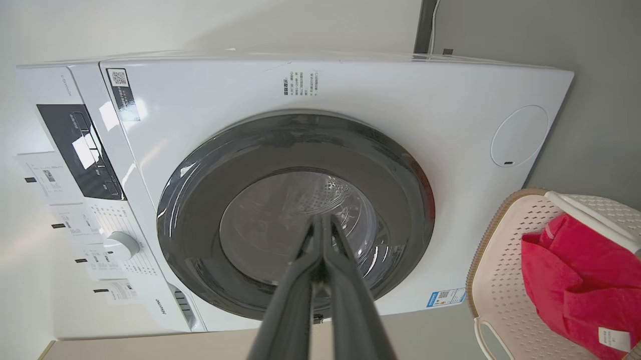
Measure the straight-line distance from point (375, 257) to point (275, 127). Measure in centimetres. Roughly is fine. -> 33
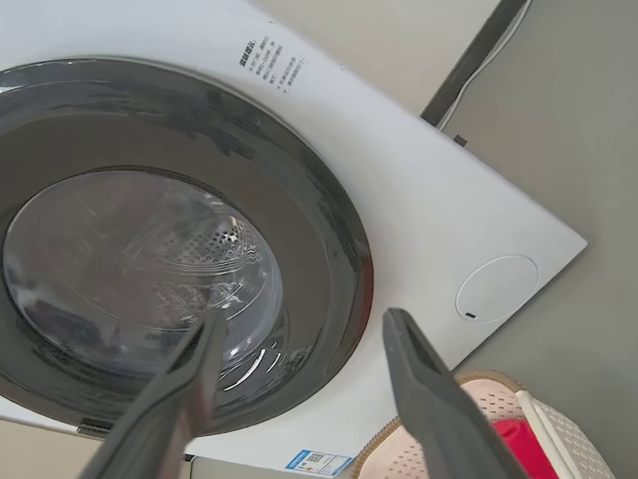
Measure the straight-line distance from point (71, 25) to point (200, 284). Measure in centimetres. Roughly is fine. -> 30
